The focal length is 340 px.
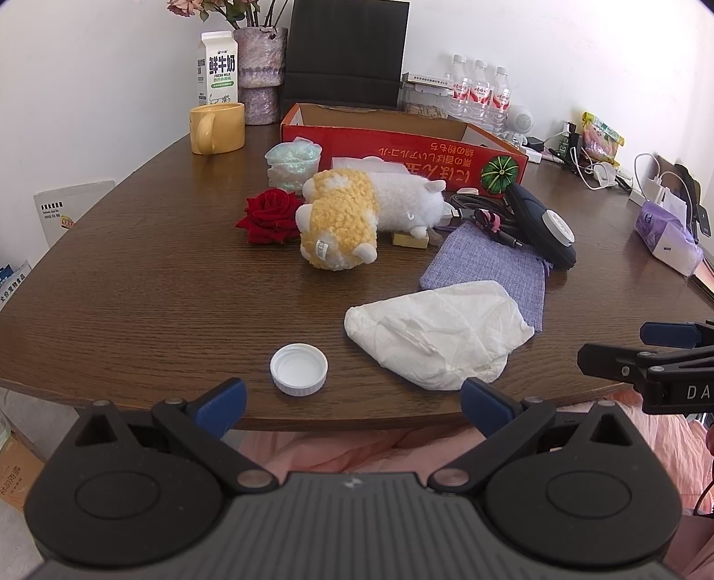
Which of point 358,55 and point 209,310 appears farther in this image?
point 358,55

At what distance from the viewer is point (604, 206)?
554 mm

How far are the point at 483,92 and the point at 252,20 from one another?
1.913 ft

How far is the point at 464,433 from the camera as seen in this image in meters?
0.164

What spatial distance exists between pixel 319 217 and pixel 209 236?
0.124 meters

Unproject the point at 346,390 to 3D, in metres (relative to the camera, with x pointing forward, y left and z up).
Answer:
(0.172, 0.006, -0.053)

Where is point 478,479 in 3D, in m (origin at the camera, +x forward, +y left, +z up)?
(0.057, -0.025, -0.038)

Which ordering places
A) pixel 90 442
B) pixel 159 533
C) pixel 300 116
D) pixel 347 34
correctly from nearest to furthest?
pixel 159 533, pixel 90 442, pixel 300 116, pixel 347 34

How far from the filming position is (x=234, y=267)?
248 mm

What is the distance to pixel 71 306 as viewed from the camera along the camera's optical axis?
7.50 inches

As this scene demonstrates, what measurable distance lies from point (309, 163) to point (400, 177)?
11.3 cm

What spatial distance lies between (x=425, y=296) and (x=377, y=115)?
1.516ft

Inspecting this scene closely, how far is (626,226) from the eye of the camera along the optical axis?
0.482 meters

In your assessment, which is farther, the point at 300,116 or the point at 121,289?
the point at 300,116

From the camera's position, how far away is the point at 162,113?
71.2 centimetres

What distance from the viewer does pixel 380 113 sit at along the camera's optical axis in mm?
548

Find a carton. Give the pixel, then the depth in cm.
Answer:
(217, 69), 54.1 cm

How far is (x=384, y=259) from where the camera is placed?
0.899ft
